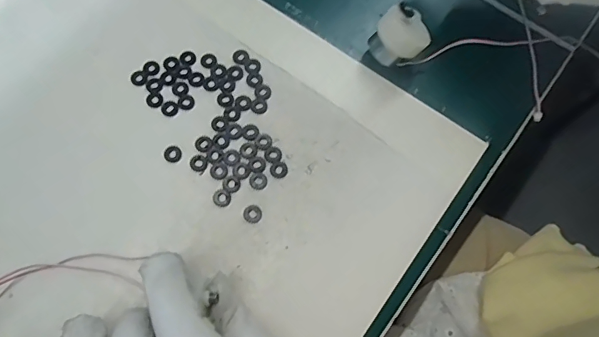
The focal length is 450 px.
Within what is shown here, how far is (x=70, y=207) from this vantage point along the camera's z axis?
25.4 cm

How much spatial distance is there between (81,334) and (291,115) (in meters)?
0.170

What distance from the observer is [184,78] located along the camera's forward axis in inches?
11.25

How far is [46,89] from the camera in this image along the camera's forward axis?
0.278 m

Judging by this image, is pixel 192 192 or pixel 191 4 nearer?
pixel 192 192

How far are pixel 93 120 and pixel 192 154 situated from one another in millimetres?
68

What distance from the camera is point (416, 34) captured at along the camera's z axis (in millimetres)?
280

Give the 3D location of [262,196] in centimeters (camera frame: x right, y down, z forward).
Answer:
(-2.2, 1.7, 26.6)

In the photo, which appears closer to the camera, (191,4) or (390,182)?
(390,182)

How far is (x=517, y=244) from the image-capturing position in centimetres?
42.6

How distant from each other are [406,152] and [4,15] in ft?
0.918

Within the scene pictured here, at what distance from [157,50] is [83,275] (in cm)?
14.9

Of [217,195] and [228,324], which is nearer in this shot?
[228,324]

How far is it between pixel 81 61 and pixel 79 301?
153 millimetres

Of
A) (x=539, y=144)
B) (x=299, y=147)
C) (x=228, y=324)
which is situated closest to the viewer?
(x=228, y=324)

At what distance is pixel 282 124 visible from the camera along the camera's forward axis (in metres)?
0.282

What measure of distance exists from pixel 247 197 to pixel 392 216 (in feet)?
0.281

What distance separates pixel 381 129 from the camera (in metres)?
0.287

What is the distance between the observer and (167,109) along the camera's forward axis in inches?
10.94

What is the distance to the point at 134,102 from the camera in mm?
278

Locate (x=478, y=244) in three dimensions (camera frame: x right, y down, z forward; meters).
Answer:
(0.154, 0.066, 0.404)

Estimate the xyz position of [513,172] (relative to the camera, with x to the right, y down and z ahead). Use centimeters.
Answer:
(52.7, 1.1, 117.3)

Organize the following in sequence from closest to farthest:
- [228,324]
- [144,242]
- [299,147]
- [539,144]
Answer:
[228,324], [144,242], [299,147], [539,144]
